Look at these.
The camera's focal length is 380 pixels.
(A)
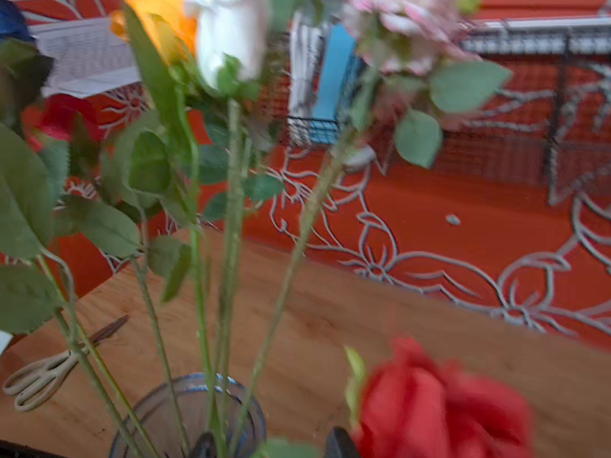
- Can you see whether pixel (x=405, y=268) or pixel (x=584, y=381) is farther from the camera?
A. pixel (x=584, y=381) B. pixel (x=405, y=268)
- B
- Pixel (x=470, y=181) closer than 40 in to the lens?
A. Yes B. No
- A
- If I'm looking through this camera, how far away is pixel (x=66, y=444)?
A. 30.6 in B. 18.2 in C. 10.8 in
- B
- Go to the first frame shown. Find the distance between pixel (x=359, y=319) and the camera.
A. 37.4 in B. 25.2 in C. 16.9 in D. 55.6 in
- B
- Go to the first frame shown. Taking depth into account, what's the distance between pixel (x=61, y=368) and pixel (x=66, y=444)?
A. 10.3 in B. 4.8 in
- B
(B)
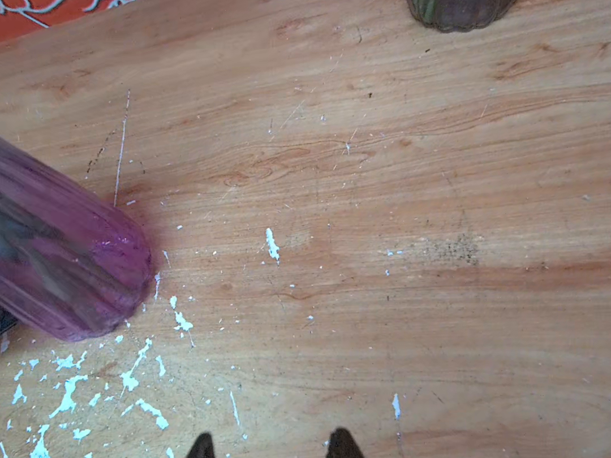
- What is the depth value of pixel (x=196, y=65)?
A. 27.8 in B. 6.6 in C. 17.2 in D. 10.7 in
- C
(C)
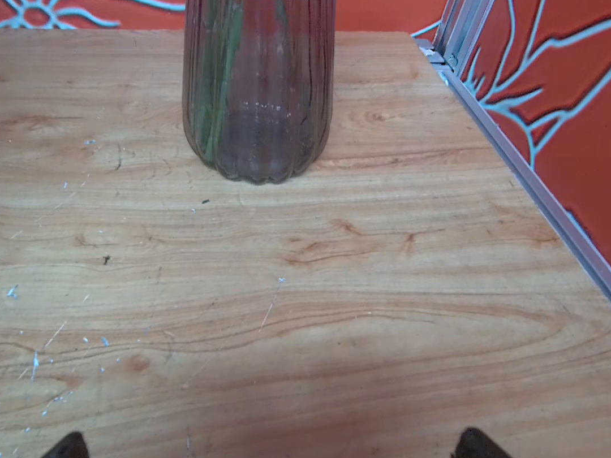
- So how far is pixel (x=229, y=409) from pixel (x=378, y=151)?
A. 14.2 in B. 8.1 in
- B
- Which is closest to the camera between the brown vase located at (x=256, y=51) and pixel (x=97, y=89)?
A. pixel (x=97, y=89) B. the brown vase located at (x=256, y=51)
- B
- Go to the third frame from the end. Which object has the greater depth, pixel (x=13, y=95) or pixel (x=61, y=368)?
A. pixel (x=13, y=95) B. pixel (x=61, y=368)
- B
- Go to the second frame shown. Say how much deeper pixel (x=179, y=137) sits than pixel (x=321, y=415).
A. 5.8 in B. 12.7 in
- A
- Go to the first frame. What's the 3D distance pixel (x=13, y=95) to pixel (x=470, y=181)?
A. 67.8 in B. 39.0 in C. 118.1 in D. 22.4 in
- D
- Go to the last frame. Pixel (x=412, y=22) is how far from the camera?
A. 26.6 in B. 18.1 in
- B
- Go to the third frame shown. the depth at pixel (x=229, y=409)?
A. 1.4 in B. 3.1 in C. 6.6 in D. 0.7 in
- C
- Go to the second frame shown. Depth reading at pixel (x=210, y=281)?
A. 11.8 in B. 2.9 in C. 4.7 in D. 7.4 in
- A
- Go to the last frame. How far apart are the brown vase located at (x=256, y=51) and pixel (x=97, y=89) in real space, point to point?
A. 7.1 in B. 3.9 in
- A
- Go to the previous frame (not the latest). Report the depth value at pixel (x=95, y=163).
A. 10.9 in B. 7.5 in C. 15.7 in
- C
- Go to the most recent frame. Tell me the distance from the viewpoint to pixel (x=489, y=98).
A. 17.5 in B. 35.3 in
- A
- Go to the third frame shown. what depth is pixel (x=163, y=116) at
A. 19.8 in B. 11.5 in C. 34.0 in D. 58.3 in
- B
